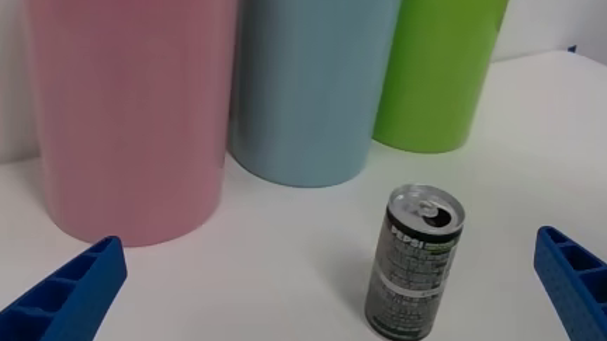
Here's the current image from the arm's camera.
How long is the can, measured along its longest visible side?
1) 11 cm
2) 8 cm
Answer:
1
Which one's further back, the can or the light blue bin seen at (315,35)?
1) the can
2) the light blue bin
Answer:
2
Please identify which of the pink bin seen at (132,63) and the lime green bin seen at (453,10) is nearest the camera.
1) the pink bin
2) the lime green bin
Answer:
1
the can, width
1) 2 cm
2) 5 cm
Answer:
2
